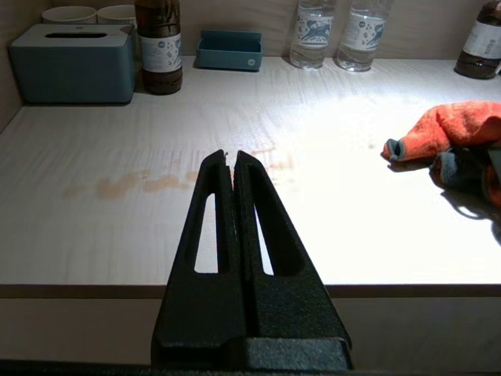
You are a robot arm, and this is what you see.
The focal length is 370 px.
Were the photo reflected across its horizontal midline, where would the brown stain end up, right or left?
left
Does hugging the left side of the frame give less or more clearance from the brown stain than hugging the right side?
less
